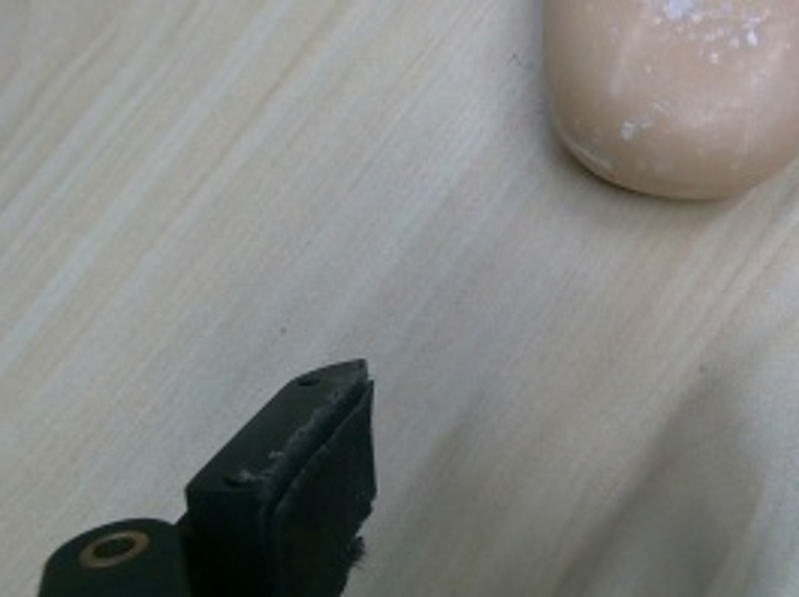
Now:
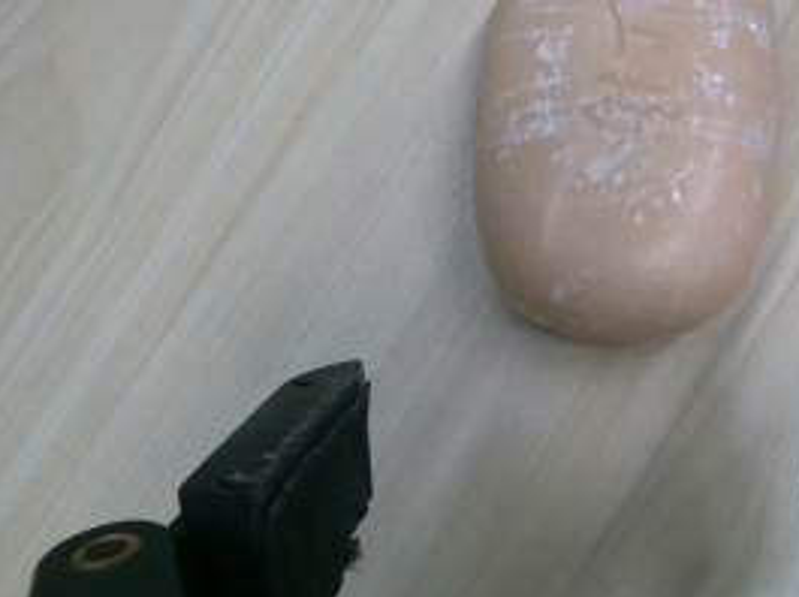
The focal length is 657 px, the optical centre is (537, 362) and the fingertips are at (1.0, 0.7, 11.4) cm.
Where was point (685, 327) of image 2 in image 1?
[749, 178]
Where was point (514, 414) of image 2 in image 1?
[564, 269]
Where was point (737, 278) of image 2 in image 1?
out of view
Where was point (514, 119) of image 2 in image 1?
out of view
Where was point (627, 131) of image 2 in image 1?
out of view
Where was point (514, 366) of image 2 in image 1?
[567, 222]
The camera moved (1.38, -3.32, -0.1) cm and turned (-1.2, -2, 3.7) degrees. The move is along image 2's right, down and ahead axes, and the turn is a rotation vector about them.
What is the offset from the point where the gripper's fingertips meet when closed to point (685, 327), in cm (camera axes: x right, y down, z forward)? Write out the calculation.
Same point in image 1: (749, 178)
Lens distortion: small
Corrected for the turn = (749, 178) rotated by (1.2, 2, -3.7) degrees = (763, 146)
Parallax in y = 146 - 327 = -181 px
Pixels from centre = 146 - 362 = -216 px
Depth = (focal length · move down - pixels from centre · move ahead) / parallax = (657 · (-3.32) - (-216) · (-0.1)) / (-181) = (-2181.24 - 21.6) / (-181) = -2202.84 / (-181) = 12.2 cm
Right of the camera = (x - centre x) · depth / focal length = (685 - 537) · 12.2 / 657 = 2.7 cm
Down from the camera = (y - centre y) · depth / focal length = (327 - 362) · 12.2 / 657 = -0.6 cm
Offset = (right, down, depth) - fingertips = (2.7, -0.6, 12.2) - (1.0, 0.7, 11.4) = (1.7, -1.3, 0.8) cm
If I closed now, would that point be between the fingertips? maybe
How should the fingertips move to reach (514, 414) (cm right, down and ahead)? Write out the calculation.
Same point in image 1: (564, 269)
Lens distortion: small
Corrected for the turn = (564, 269) rotated by (1.2, 2, -3.7) degrees = (581, 252)
Parallax in y = 252 - 414 = -162 px
Pixels from centre = 252 - 362 = -110 px
Depth = (focal length · move down - pixels from centre · move ahead) / parallax = (657 · (-3.32) - (-110) · (-0.1)) / (-162) = (-2181.24 - 11) / (-162) = -2192.24 / (-162) = 13.5 cm
Right of the camera = (x - centre x) · depth / focal length = (514 - 537) · 13.5 / 657 = -0.5 cm
Down from the camera = (y - centre y) · depth / focal length = (414 - 362) · 13.5 / 657 = 1.1 cm
Offset = (right, down, depth) - fingertips = (-0.5, 1.1, 13.5) - (1.0, 0.7, 11.4) = (-1.5, 0.4, 2.1) cm
If I closed now, would that point be between the fingertips? no
